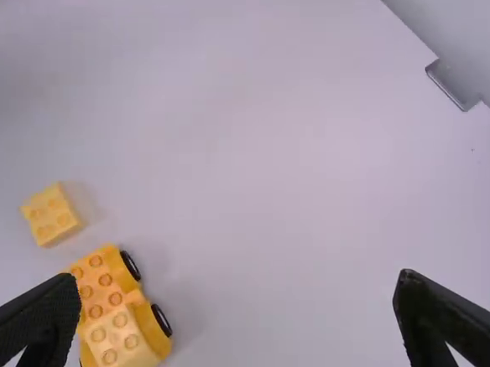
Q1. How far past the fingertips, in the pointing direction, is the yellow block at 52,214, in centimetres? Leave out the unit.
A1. 14.6

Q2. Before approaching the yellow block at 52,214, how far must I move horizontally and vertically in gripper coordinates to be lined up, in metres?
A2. 0.145 left / 0.072 down

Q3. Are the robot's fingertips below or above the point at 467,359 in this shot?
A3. above

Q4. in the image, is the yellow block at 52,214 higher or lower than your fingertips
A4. higher

